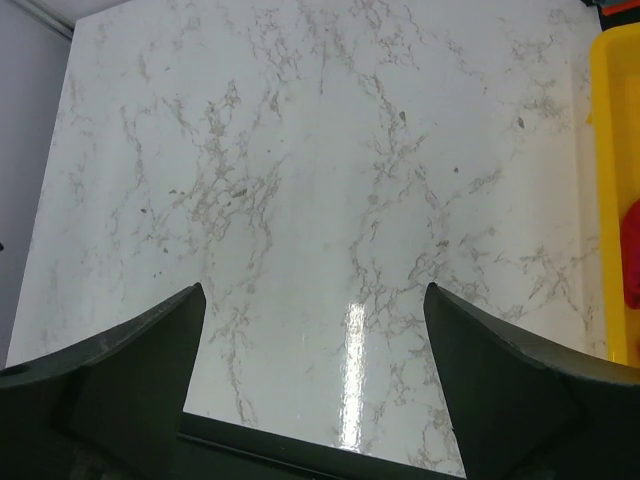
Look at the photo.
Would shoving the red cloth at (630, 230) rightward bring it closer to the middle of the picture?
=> No
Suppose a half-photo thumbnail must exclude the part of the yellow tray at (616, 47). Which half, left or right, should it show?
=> Left
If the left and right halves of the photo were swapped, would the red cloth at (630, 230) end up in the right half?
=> No
